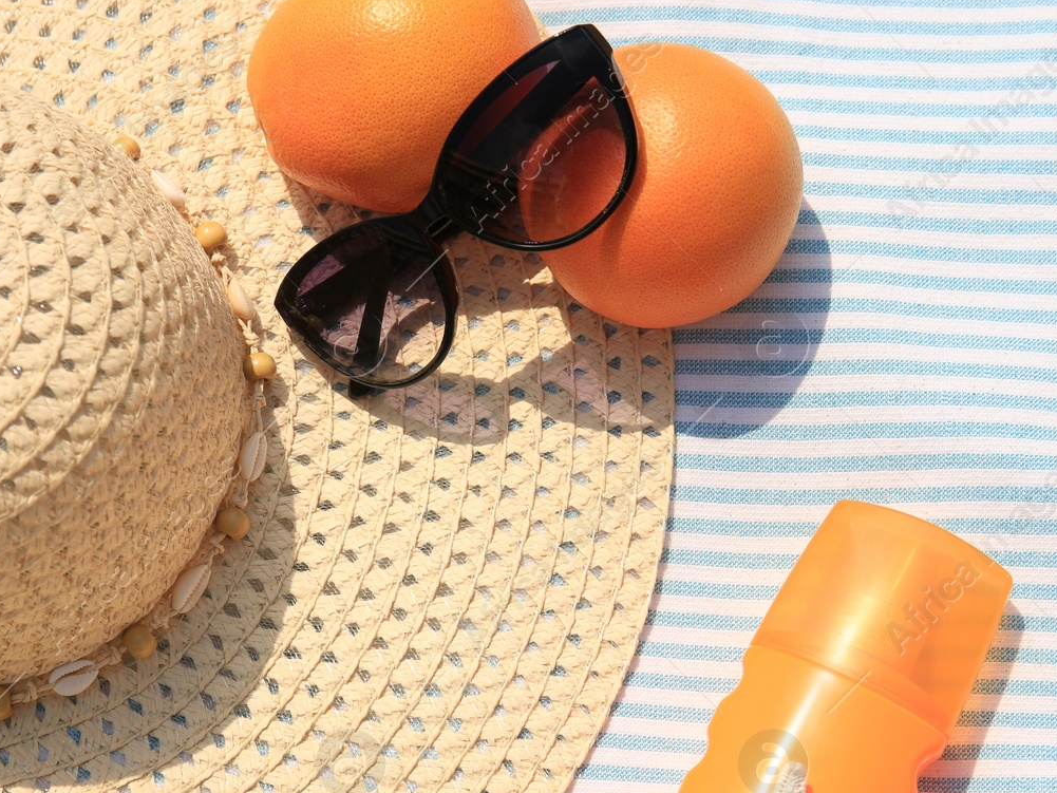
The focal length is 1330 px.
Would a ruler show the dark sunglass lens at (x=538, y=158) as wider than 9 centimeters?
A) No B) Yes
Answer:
A) No
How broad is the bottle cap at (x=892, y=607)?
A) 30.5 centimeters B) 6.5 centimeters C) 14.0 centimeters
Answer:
B) 6.5 centimeters
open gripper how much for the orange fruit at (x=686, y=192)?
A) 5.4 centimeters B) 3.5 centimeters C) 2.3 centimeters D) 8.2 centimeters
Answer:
D) 8.2 centimeters
